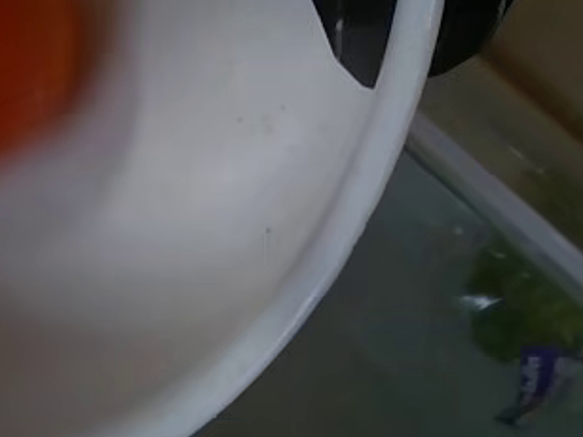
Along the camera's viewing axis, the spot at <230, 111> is 13.0 centimeters out.
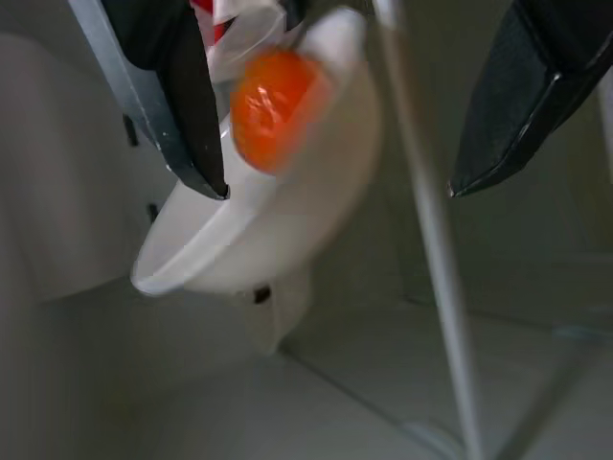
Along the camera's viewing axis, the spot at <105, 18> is 6.0 centimeters out.
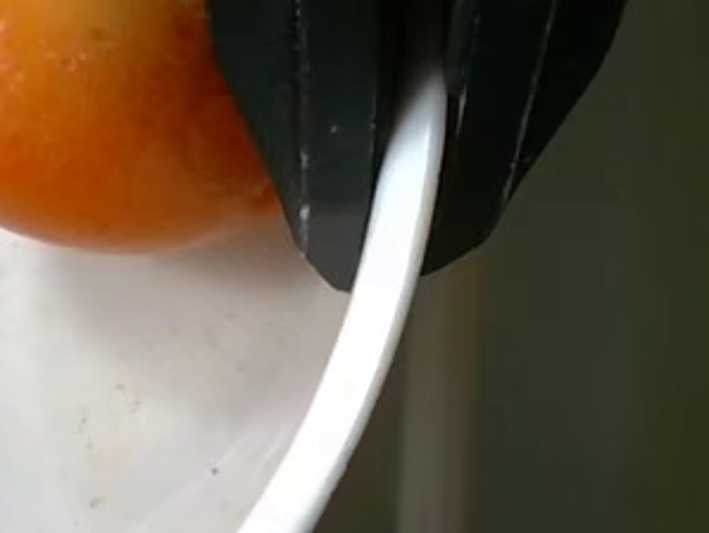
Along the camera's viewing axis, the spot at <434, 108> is 7.6 centimeters out.
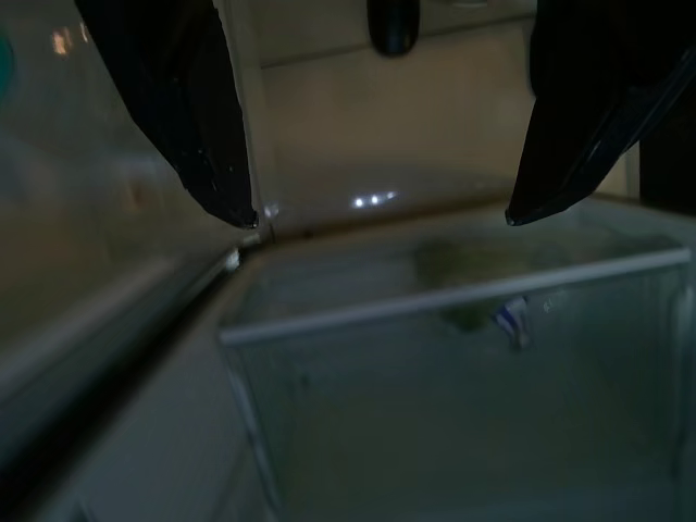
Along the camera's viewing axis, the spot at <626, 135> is 7.4 centimeters out.
